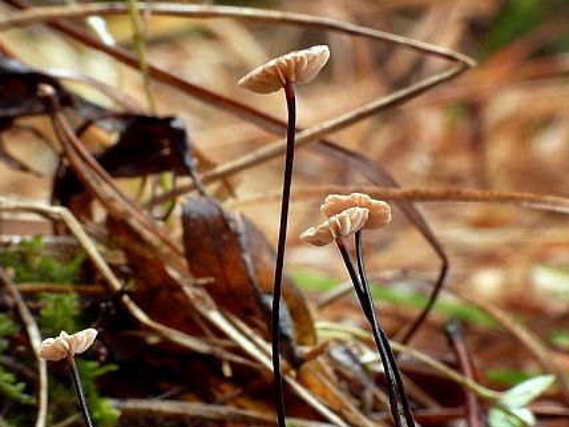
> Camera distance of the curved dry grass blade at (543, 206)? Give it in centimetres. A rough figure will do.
21 centimetres.
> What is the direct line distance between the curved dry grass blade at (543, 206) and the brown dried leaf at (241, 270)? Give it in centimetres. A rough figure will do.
4 centimetres.
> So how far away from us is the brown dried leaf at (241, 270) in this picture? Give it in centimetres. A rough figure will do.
20 centimetres.
